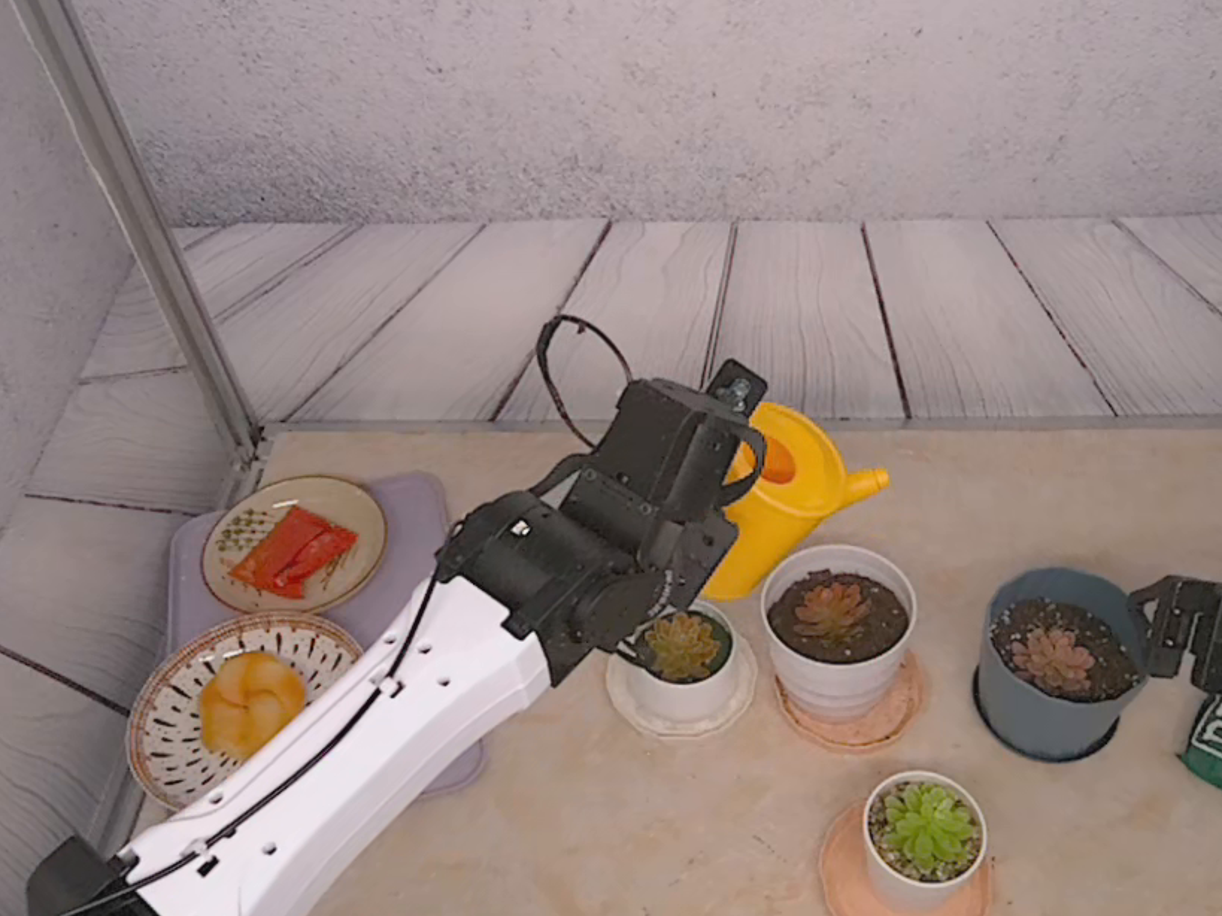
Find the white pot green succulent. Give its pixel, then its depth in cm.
(924, 831), 81.5 cm
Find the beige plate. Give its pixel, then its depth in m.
(245, 518), 1.127 m
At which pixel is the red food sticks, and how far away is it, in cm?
(294, 546), 109.8 cm
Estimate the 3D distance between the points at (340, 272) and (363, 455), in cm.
21.4
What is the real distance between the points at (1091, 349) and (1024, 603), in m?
0.364
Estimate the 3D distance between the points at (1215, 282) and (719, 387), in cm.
69.7
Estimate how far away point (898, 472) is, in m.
1.206
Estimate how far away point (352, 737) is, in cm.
46.2
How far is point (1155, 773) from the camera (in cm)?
96.4
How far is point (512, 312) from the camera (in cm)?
116.3
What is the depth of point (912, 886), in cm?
81.1
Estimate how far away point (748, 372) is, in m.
0.672
